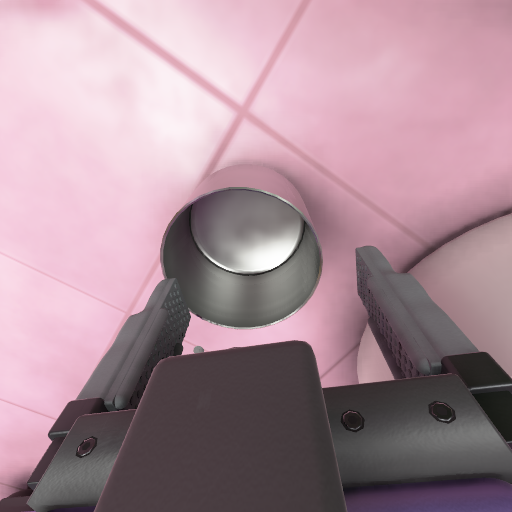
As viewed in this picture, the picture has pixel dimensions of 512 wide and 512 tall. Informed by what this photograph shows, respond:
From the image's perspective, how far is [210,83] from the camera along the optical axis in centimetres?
19.7

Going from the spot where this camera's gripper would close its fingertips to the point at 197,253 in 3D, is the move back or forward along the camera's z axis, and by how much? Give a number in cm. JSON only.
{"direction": "forward", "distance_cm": 8.8}

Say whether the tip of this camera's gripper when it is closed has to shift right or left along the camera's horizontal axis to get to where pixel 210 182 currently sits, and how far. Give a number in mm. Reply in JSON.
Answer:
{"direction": "left", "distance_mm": 35}

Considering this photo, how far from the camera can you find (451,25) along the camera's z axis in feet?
0.590

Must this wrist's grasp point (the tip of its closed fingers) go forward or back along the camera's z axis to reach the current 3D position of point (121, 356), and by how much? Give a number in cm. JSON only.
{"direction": "back", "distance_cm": 5.1}

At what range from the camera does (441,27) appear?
18.0 cm

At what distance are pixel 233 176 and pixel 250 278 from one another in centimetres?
10.5

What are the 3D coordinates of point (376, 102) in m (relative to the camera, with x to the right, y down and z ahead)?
(0.084, -0.107, 0.200)

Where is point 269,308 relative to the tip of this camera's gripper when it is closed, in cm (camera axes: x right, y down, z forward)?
(0.4, 2.3, 5.5)

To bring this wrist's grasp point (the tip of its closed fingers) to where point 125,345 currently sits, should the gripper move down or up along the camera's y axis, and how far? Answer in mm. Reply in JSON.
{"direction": "down", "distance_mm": 19}

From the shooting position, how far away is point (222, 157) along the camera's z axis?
220 mm

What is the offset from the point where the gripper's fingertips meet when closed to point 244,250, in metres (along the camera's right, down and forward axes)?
(-0.016, -0.020, 0.095)

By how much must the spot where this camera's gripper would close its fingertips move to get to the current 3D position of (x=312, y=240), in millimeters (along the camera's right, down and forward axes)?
(33, -26, 43)

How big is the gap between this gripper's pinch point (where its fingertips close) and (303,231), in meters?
0.097

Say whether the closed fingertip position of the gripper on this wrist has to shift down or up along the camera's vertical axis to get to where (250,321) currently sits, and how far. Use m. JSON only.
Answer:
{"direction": "down", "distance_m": 0.031}

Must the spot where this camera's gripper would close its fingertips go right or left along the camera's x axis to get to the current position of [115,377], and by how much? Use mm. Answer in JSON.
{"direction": "left", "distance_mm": 54}

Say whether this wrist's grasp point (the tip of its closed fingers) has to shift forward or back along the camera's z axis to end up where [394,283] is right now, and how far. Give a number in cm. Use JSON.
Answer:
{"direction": "back", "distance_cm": 4.5}

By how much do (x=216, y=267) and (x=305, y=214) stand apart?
0.115 meters

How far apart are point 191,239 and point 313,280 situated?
4.37 inches

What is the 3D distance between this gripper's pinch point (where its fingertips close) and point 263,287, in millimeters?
83
